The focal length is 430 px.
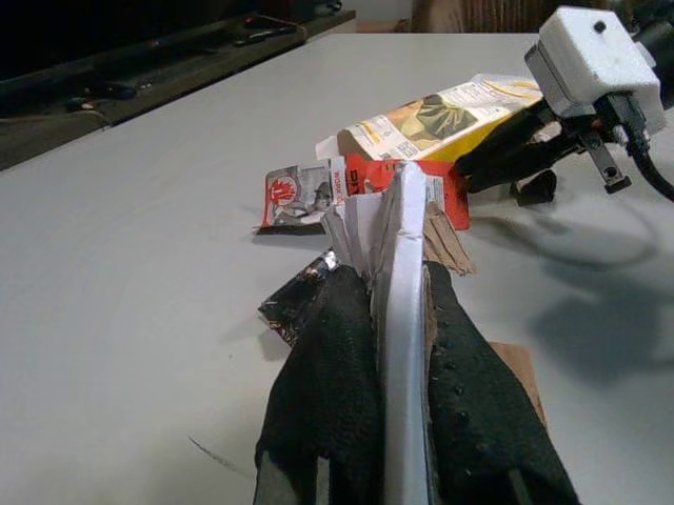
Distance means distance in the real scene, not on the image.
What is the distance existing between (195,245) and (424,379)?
0.29 metres

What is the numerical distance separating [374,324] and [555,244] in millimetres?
255

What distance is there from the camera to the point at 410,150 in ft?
1.03

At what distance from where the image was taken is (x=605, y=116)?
19.1 centimetres

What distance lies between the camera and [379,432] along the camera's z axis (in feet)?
0.20

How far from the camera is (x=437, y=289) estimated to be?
0.08m

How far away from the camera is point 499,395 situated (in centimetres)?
6.1

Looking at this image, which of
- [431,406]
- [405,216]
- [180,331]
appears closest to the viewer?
[431,406]

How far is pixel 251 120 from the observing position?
0.53m

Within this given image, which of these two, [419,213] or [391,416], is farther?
[419,213]

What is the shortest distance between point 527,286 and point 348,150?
173 mm

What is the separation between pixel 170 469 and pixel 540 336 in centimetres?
19.4

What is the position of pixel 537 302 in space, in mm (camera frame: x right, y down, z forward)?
(113, 26, 249)

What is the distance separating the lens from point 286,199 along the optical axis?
1.044 feet

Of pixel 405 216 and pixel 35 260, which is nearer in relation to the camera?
pixel 405 216

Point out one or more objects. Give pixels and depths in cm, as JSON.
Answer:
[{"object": "folded cardboard scrap", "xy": [405, 264], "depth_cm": 8.0}]

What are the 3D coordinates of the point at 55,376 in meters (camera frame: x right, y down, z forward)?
(-0.160, 0.066, 0.235)

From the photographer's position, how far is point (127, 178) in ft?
1.41
